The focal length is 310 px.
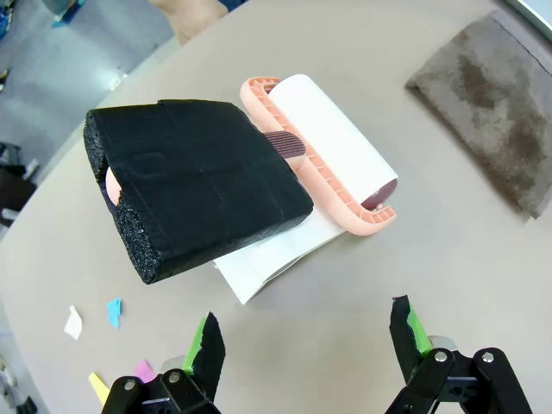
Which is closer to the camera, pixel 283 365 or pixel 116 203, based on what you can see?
pixel 116 203

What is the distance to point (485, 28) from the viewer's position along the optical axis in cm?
22.9

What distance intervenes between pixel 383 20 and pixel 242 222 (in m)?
0.272

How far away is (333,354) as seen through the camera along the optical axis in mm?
221

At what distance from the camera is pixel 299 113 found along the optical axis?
197 millimetres

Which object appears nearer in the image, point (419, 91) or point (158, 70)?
point (419, 91)

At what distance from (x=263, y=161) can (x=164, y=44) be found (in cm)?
152.3

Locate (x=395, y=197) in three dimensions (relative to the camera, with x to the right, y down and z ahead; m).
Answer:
(0.093, -0.012, 0.233)

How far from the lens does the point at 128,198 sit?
3.92 inches

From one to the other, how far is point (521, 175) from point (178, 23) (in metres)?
0.469

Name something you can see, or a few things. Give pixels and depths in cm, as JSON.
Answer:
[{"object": "black foam block", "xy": [194, 185], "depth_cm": 11.7}, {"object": "lint roller", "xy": [332, 142], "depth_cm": 18.9}]

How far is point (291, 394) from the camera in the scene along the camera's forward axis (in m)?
0.221

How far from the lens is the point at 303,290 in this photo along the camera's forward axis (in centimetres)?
23.5

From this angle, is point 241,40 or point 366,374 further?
point 241,40

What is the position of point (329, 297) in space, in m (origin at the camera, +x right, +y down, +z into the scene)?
(0.040, 0.065, 0.230)

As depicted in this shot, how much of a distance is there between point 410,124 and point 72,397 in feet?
1.471

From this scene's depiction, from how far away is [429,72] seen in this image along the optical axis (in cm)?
23.4

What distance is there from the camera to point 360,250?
0.760ft
